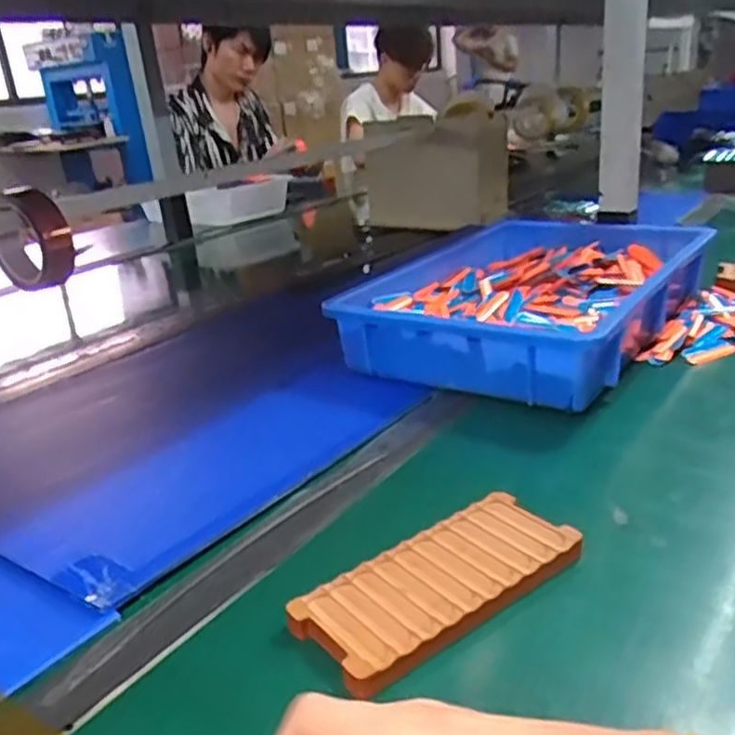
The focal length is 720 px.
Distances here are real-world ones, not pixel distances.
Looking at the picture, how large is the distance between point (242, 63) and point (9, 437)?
6.300 feet

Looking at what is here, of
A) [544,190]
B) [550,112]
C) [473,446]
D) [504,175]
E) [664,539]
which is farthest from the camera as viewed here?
[544,190]

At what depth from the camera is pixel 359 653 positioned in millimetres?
371

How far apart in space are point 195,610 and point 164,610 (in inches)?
0.74

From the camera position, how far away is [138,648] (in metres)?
0.41

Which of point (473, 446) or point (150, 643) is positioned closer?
point (150, 643)

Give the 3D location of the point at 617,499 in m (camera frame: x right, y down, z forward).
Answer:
(0.176, 0.093, 0.504)

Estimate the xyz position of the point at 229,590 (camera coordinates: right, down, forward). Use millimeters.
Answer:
(-87, 140, 451)

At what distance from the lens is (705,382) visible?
678 mm

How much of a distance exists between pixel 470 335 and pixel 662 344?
243 millimetres

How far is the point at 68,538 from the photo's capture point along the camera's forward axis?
0.52 metres

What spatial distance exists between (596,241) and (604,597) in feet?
2.15

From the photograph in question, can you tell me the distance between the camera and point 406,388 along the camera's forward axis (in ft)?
2.33

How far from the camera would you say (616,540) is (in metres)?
0.46

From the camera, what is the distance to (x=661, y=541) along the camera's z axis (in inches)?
17.91

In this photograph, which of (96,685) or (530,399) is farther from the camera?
(530,399)

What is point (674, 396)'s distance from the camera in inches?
25.21

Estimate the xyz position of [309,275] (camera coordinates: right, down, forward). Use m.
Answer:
(-0.097, -0.154, 1.226)

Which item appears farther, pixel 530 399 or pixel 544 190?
pixel 544 190

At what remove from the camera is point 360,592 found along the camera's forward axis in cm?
41.7

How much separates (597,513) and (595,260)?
1.612ft

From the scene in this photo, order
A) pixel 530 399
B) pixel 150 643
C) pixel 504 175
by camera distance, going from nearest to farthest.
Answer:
pixel 150 643 < pixel 530 399 < pixel 504 175

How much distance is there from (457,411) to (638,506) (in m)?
0.20
